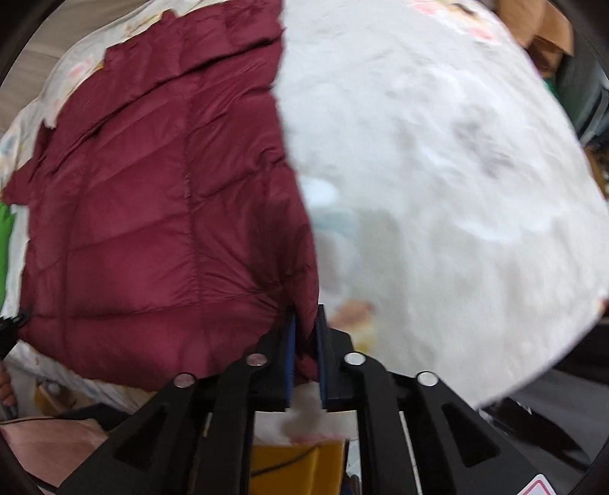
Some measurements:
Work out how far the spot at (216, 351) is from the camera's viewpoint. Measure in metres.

0.12 metres.

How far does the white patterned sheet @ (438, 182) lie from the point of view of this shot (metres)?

About 0.14 metres.

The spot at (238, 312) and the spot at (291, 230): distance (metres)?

They're about 0.06 metres apart.

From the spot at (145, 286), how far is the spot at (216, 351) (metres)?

Looks like 0.07 metres.

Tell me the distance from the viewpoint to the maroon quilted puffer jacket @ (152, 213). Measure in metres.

Somewhere near 0.15 metres.

